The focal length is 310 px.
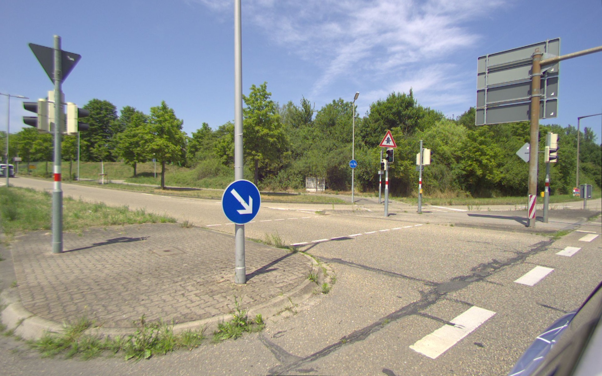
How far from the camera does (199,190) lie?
101ft

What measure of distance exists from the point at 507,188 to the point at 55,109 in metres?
42.2

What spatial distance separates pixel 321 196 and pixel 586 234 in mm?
19450

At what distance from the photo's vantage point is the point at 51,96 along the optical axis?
6.30 metres

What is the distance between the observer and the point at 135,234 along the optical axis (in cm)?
863

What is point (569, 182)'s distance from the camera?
49020 millimetres

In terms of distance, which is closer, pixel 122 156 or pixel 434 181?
pixel 434 181

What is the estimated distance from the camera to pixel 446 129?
35.3 meters

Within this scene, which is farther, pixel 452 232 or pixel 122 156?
pixel 122 156

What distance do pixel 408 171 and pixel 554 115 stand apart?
17.9m

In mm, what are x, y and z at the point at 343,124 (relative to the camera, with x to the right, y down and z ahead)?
(5549, -6873, 37258)

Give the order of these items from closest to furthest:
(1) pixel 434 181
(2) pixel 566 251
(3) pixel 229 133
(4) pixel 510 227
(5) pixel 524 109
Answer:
(2) pixel 566 251
(4) pixel 510 227
(5) pixel 524 109
(3) pixel 229 133
(1) pixel 434 181

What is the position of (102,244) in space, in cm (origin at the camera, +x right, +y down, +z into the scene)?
(-449, 133, 716)

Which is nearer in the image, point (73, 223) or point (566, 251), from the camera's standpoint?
point (566, 251)

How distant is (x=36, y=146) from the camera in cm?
4568

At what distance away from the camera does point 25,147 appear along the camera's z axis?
5076 cm

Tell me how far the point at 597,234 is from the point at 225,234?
11.2m

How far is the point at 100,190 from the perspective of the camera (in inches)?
1154

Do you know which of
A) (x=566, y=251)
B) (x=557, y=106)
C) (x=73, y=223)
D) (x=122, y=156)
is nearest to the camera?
(x=566, y=251)

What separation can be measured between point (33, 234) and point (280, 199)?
54.1 feet

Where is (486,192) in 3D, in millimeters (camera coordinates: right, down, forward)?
(20615, 827, 33829)

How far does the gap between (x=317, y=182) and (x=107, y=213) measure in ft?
71.3

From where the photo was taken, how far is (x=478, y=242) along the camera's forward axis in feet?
26.0
